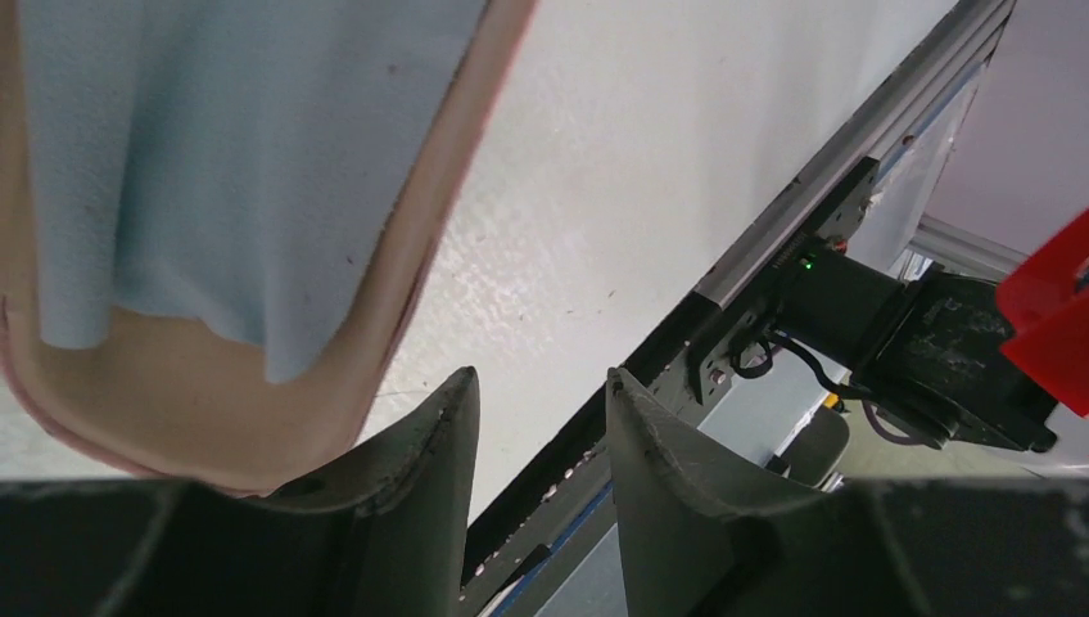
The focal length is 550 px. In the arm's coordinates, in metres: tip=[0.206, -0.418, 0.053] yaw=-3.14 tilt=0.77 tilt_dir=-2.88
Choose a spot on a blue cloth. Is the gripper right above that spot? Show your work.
Blue cloth: at (161, 121)
Spot straight below the gripper: (450, 305)
Error right in the image: about -0.055 m
Error up in the image: about 0.076 m
Image right, in the arm's axes = (cos(yaw), sin(yaw)) = (cos(-3.14), sin(-3.14)) = (-1.000, -0.002)
Image up, in the arm's axes = (-sin(yaw), cos(yaw)) = (0.002, -1.000)
Move = error right * image right + error up * image up = -0.055 * (-1.000, -0.002) + 0.076 * (0.002, -1.000) = (0.055, -0.076) m
New position = tip + move = (0.206, -0.418) + (0.055, -0.076) = (0.261, -0.494) m
Distance to move = sqrt(0.055^2 + (-0.076)^2) = 0.094 m
Lined up (within 0.02 m)? 0.094 >= 0.02, so no
